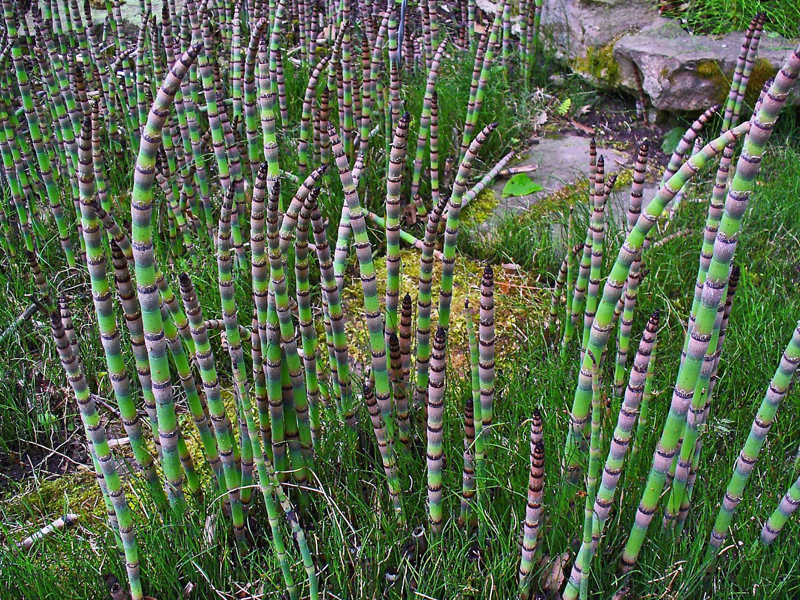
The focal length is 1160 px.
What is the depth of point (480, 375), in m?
1.186
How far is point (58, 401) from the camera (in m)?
1.581
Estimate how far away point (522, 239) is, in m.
1.870
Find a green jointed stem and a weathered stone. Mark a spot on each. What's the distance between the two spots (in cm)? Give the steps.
Green jointed stem: pixel (150, 274), depth ≈ 106.8 cm
Weathered stone: pixel (690, 65), depth ≈ 224.1 cm
Offset across the image ≈ 90.4 cm
Depth offset = 224.1 − 106.8 = 117.3 cm
Straight-line distance = √(offset across the image² + depth offset²) = √(90.4² + 117.3²) = 148.1 cm
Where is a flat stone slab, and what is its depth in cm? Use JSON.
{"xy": [565, 171], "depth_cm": 219.1}
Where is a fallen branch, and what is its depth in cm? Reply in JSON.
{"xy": [50, 530], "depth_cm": 129.0}
